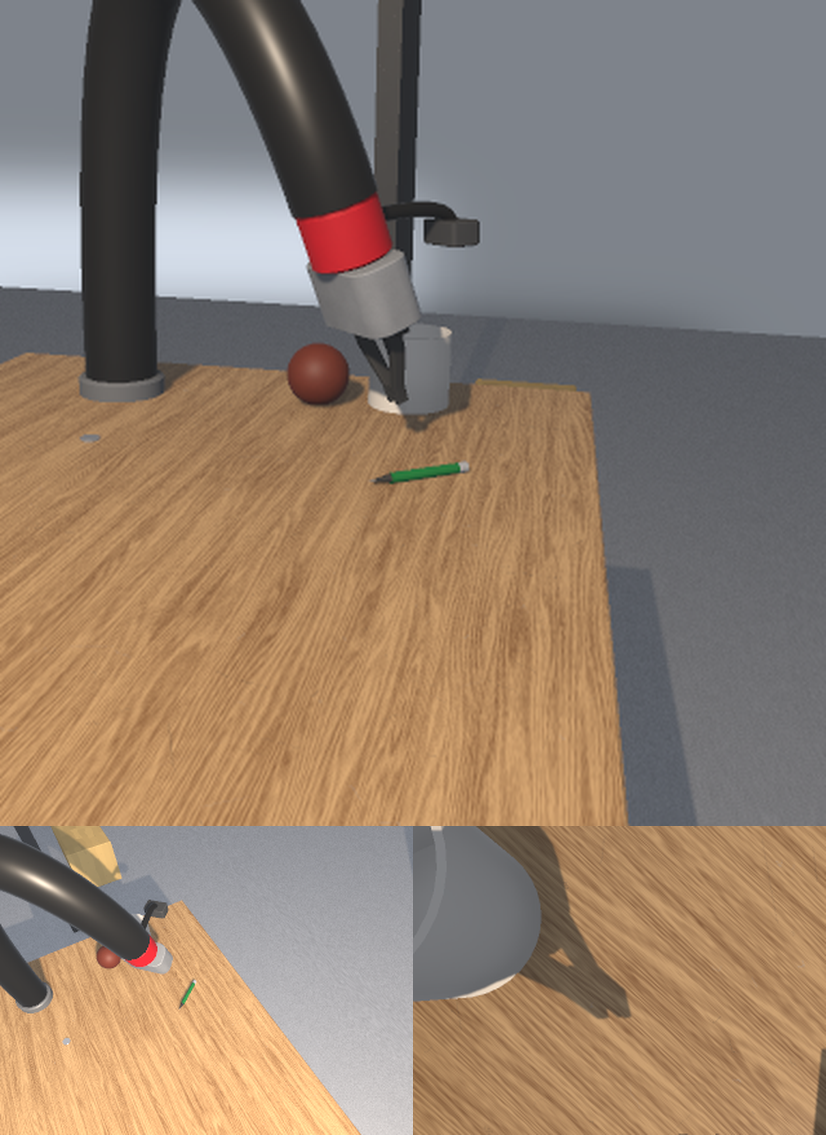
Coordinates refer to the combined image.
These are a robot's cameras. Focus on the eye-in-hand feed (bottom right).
How far away does the spot at <657, 1028> sit from the point where this was shot in cm? Leave out the unit.
18.3
How far away from the viewer does the spot at <632, 836> sit in cm? Leave out the unit.
18.5
Distance of the spot at <703, 1119> from the lens in cm? Leave out the unit.
17.9
From the spot at <661, 941>, how far is the spot at <657, 1028> in cm? Leave out the unit.
4.8
Estimate depth: the spot at <720, 913>. (in cm) Leave out the unit.
17.9
